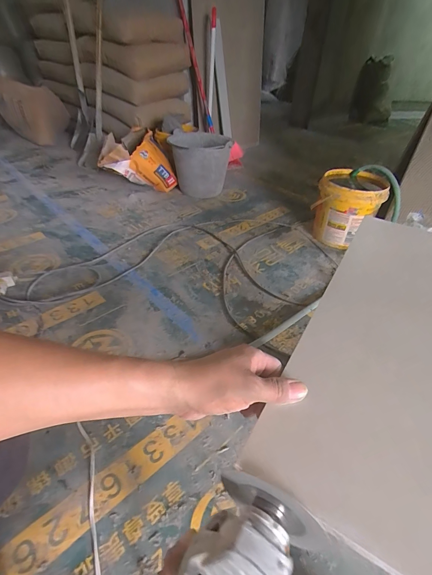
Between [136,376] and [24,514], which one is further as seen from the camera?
[24,514]

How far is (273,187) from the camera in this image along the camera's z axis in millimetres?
1641

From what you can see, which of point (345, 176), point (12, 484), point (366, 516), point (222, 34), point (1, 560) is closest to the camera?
point (366, 516)

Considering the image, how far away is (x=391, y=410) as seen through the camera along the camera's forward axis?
0.985 ft

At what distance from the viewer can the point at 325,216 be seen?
3.879 feet

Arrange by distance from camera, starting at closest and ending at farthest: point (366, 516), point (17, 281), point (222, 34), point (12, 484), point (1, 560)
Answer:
point (366, 516), point (12, 484), point (1, 560), point (17, 281), point (222, 34)

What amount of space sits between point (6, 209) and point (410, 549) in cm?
163.2

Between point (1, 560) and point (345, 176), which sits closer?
point (1, 560)

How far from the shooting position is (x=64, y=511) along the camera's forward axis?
1.658 ft

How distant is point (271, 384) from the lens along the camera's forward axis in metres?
0.288

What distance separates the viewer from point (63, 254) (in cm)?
109.8

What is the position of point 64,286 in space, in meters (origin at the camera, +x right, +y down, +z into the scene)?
(-0.486, -0.003, 0.964)

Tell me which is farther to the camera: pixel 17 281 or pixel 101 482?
pixel 17 281

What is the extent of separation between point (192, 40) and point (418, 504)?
232.9 centimetres

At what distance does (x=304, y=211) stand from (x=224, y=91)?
123.1 centimetres

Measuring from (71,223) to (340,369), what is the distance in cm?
125.5

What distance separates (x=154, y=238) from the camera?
1.223 m

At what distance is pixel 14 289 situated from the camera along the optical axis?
0.917 metres

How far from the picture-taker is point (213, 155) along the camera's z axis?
1392 millimetres

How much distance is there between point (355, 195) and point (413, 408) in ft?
3.088

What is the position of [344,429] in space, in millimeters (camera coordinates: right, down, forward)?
(121, 133, 283)

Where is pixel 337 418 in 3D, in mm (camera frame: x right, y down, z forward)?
(117, 127, 291)

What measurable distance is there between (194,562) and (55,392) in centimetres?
17.5
